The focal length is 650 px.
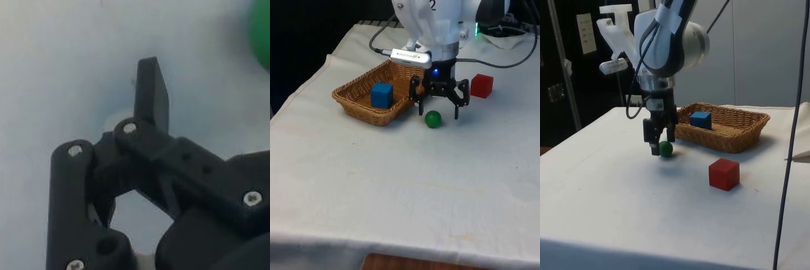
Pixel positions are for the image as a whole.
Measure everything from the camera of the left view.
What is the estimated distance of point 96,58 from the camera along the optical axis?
28.6 cm

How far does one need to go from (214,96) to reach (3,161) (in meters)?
0.111

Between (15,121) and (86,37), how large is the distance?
6.0cm

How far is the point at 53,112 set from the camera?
307 millimetres

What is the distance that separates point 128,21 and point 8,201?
0.129m

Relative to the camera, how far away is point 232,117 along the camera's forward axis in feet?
0.989

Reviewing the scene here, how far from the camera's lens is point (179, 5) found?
26.6cm

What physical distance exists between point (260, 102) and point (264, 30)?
0.218ft

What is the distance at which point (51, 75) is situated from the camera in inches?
11.55

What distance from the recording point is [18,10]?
27.3 centimetres

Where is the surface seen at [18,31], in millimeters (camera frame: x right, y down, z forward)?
(-48, -43, 280)

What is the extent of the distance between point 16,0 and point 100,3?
33mm

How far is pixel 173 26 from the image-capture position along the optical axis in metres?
0.272

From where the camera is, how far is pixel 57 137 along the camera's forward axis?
1.040ft

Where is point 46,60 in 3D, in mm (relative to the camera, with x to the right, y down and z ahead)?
(-38, -32, 288)

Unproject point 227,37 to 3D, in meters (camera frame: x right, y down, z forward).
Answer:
(0.039, -0.041, 0.273)

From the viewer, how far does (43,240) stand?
1.210 ft

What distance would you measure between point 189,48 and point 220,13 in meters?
0.021
